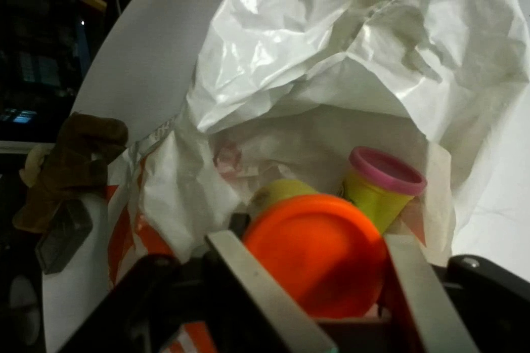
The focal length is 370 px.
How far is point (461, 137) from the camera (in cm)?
19.9
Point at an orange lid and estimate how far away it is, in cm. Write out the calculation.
Pixel: (314, 240)
Edge pixels: (278, 203), (373, 304)
Size in pixels = sqrt((373 - 278)^2 + (304 - 203)^2) = 139 px
Real size ≈ 4.9 cm
Distance from the camera = focal length * real size / size in pixels = 370 * 4.9 / 139 = 13.0 cm
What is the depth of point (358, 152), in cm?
24.9
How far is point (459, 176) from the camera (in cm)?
20.8
